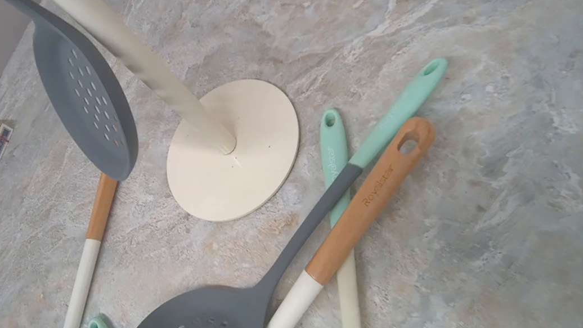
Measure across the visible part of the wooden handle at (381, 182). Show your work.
Actual size: about 12.6 cm
Opposite edges: (313, 277), (427, 121)
Apparent size = sqrt((427 - 313)^2 + (277 - 121)^2) = 193 px
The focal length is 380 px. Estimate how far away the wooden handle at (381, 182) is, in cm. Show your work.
Distance from the camera = focal length * actual size / apparent size = 380 * 12.6 / 193 = 24.8 cm
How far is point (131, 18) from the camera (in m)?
0.53
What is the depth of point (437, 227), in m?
0.27
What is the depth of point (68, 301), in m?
0.39
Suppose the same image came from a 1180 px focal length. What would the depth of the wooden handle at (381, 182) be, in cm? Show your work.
Distance from the camera = focal length * actual size / apparent size = 1180 * 12.6 / 193 = 77.0 cm
